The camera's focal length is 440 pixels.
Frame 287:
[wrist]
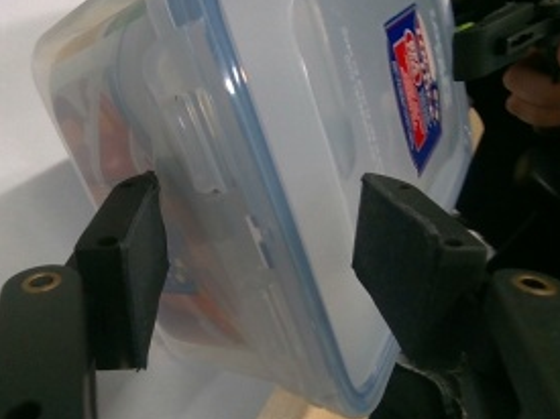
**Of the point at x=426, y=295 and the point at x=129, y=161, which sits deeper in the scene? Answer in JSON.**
{"value": "point at x=129, y=161"}

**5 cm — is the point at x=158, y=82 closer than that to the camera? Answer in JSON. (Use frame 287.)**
{"value": false}

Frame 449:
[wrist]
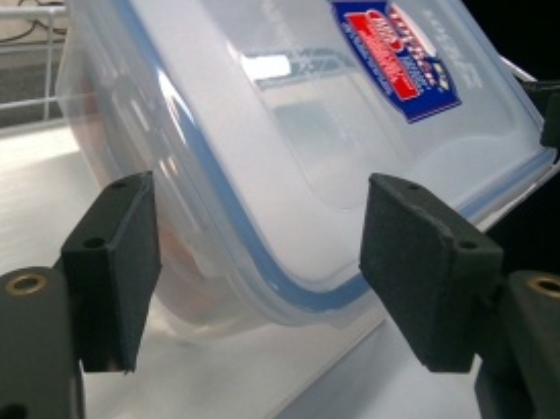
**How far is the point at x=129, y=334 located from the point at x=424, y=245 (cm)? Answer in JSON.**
{"value_cm": 6.1}

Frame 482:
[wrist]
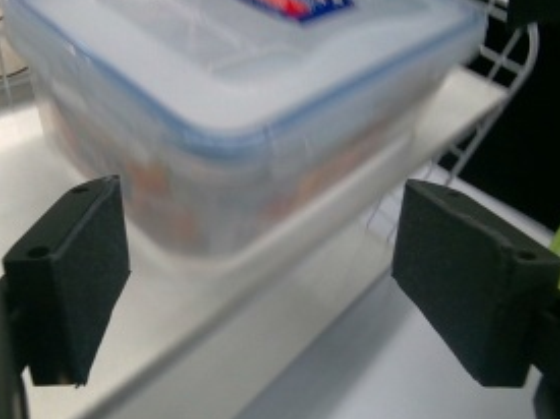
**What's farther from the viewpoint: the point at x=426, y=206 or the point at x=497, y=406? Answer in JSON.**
{"value": "point at x=497, y=406"}

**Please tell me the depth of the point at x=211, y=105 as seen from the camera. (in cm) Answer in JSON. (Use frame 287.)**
{"value_cm": 9.0}

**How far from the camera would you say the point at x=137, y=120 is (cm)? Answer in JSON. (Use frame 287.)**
{"value_cm": 10.6}

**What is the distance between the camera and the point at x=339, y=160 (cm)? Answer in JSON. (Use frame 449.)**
{"value_cm": 17.3}

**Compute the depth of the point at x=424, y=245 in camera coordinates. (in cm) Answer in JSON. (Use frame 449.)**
{"value_cm": 9.2}

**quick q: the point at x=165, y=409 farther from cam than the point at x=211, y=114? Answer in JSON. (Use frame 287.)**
{"value": true}

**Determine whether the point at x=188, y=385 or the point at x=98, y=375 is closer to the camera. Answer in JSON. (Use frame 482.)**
{"value": "point at x=98, y=375"}

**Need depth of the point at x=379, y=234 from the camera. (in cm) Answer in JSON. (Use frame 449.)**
{"value_cm": 11.4}

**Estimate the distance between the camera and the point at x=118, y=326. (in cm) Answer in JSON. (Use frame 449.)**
{"value_cm": 7.8}

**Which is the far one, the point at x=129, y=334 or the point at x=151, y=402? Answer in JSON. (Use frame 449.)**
{"value": "point at x=151, y=402"}

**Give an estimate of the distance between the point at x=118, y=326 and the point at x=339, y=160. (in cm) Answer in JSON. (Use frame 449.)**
{"value_cm": 11.5}

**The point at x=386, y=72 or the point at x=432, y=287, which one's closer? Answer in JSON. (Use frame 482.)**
{"value": "point at x=432, y=287"}

